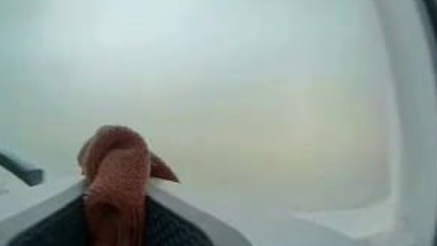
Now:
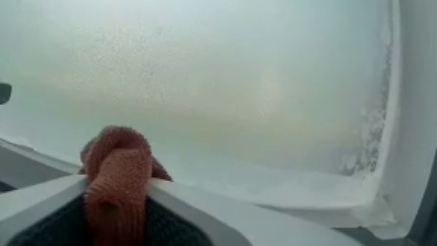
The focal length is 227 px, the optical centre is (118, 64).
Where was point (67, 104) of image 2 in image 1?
hidden
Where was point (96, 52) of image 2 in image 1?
hidden
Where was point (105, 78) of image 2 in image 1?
hidden
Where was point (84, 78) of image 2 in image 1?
hidden
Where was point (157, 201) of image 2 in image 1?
on the gripper
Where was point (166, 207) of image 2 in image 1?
on the gripper
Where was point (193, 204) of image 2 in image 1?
on the gripper
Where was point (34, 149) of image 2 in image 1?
hidden
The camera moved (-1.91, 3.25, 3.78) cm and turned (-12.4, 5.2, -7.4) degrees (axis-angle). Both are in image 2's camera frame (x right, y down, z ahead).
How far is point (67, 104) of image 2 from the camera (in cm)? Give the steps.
Same point in image 1: hidden, so can't triangulate
Depth ≈ 17.0 cm
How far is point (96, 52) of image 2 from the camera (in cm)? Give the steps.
Same point in image 1: hidden, so can't triangulate
Depth ≈ 16.7 cm
